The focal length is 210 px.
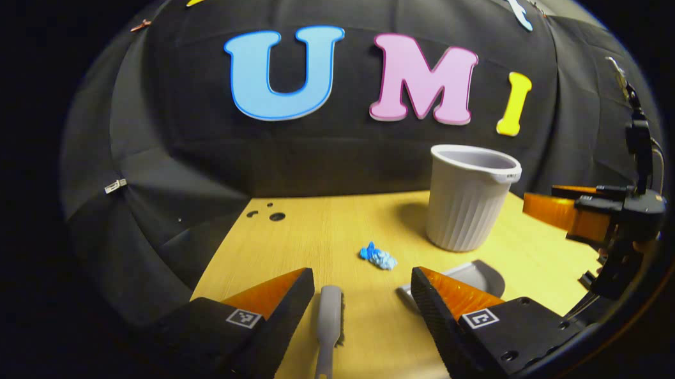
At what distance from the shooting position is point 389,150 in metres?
0.64

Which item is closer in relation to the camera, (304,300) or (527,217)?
(304,300)

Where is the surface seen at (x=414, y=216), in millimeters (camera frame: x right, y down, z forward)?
(240, 100, 603)

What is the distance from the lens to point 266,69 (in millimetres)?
459

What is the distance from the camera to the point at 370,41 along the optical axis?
0.43 meters

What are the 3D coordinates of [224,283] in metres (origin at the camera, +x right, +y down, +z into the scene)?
(-0.254, 0.234, 0.353)

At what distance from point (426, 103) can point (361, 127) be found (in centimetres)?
22.9

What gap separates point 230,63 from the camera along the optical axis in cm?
43.2

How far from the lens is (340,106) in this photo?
0.55m

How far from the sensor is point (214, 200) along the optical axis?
0.66 m

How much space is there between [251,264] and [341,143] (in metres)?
0.46

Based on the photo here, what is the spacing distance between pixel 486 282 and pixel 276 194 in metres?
0.69

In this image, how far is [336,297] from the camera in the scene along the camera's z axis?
0.31 m

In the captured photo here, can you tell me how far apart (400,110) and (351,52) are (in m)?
0.25

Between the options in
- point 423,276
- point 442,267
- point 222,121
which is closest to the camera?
point 423,276

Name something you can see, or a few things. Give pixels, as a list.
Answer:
- broom [329, 334]

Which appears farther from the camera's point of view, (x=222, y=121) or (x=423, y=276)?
(x=222, y=121)

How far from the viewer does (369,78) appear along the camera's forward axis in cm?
50.0
